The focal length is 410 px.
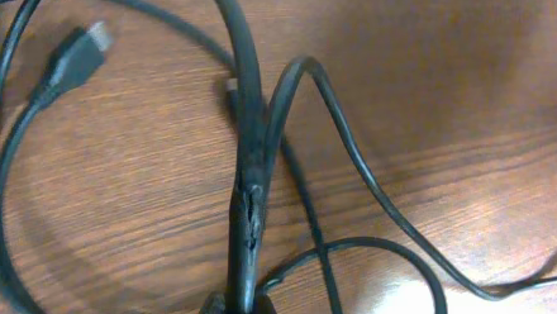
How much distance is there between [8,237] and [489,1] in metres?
0.405

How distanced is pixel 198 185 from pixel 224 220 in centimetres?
2.5

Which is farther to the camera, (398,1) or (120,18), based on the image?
(398,1)

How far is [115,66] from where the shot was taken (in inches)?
8.67

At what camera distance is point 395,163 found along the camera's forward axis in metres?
0.294

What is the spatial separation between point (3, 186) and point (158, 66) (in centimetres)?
10.2

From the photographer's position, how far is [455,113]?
13.01 inches

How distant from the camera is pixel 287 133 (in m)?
0.260

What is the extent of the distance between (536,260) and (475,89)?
0.145 m

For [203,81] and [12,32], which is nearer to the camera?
[12,32]

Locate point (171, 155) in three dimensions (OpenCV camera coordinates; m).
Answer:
(-0.060, -0.001, 0.224)

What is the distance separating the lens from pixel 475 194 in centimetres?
32.3

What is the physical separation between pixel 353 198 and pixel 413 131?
0.246 feet

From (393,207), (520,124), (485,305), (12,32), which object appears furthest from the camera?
(520,124)

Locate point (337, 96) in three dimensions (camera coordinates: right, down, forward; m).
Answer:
(0.039, -0.040, 0.283)

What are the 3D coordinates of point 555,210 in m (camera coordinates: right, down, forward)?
(0.233, 0.046, 0.362)

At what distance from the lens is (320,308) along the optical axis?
0.812ft

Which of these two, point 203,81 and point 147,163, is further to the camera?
point 203,81

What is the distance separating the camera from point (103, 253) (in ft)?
0.652

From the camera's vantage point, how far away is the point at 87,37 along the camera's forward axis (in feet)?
0.696

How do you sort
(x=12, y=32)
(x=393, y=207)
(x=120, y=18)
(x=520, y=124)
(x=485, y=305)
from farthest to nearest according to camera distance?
(x=520, y=124) → (x=485, y=305) → (x=393, y=207) → (x=120, y=18) → (x=12, y=32)

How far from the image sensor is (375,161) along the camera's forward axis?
28.7 centimetres

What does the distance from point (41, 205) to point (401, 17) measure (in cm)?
28.1
